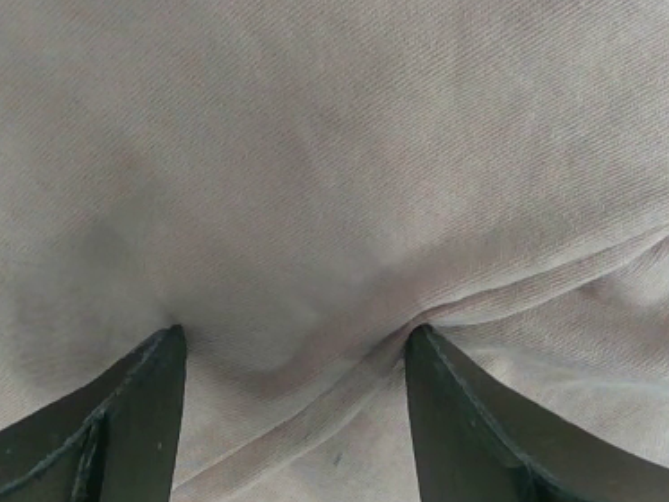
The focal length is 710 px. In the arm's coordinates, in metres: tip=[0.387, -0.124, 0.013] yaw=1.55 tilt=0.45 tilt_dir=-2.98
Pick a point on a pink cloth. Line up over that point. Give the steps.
Pink cloth: at (296, 92)
Spot straight below the gripper: (292, 343)
Error right in the picture ≈ 0.002 m
Error up in the picture ≈ 0.053 m
Picture right, in the arm's axes = (cos(yaw), sin(yaw)) = (cos(1.55), sin(1.55)) = (0.021, 1.000)
Picture up, in the arm's axes = (-sin(yaw), cos(yaw)) = (-1.000, 0.021)
Move = error right × picture right + error up × picture up = 0.002 × (0.021, 1.000) + 0.053 × (-1.000, 0.021) = (-0.053, 0.003) m
Goal = tip + move = (0.387, -0.124) + (-0.053, 0.003) = (0.334, -0.121) m
Distance to move = √((-0.053)² + 0.003²) = 0.053 m
Lined up already (within 0.02 m)? 0.053 ≥ 0.02, so no
